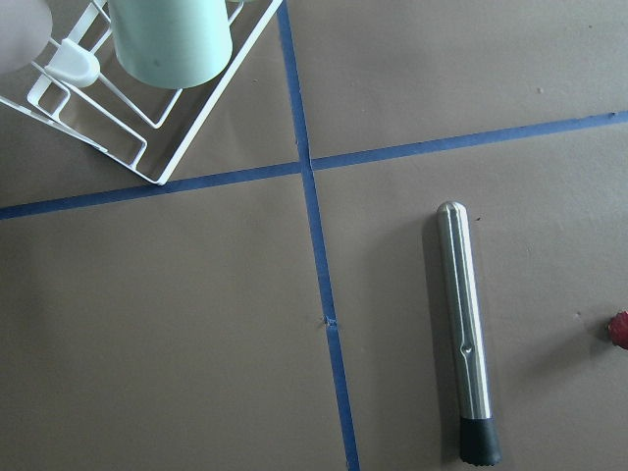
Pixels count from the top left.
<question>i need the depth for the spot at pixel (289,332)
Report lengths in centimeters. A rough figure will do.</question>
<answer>38 cm</answer>
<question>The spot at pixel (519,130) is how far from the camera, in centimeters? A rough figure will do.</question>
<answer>38 cm</answer>
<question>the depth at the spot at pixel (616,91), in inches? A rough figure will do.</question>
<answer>15 in</answer>
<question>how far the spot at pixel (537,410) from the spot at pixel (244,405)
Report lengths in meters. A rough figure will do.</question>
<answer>0.24 m</answer>
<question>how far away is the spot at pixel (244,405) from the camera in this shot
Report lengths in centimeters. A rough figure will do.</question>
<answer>38 cm</answer>
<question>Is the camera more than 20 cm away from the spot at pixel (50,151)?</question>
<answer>Yes</answer>
